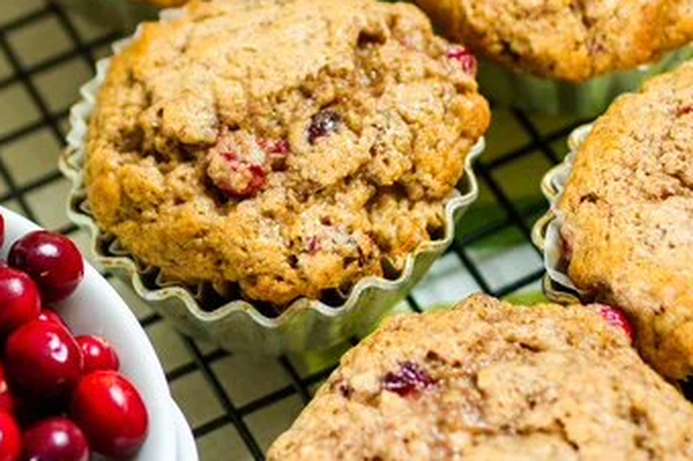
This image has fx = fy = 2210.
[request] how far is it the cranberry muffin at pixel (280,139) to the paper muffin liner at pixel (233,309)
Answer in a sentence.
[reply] As the crow flies, the cranberry muffin at pixel (280,139) to the paper muffin liner at pixel (233,309) is 1.2 inches.
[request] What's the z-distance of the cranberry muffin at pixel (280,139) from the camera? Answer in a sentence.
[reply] The camera is separated from the cranberry muffin at pixel (280,139) by 15.6 inches.
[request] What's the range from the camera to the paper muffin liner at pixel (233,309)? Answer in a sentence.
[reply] The depth at the paper muffin liner at pixel (233,309) is 15.3 inches.
